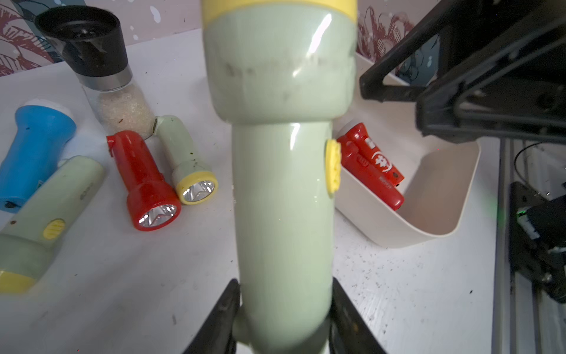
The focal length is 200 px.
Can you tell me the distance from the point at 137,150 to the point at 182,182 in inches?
3.05

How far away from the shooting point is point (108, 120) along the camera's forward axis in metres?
0.242

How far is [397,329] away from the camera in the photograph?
0.715 ft

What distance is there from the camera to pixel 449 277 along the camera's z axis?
0.867 feet

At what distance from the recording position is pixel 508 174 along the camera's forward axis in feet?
1.350

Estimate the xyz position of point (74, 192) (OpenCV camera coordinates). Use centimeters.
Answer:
(-20.7, 1.8, 19.8)

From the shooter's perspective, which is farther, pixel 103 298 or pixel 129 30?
pixel 129 30

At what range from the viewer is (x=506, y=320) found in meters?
0.248

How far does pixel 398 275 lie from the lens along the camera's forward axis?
9.88 inches

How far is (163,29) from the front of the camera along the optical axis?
45.1cm

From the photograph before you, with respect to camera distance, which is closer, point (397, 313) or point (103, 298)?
point (103, 298)

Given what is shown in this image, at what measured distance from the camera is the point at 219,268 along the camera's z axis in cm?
21.4

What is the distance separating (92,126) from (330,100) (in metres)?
0.356

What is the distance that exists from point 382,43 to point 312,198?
0.709 metres

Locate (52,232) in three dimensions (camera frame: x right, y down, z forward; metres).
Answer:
(-0.207, 0.050, 0.178)

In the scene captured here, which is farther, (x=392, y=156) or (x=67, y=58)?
(x=392, y=156)

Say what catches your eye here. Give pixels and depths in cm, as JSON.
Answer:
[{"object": "pale green flashlight", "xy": [281, 183], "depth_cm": 5.9}, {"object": "counter", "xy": [398, 291], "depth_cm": 24.1}]

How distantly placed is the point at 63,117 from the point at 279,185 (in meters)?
0.319
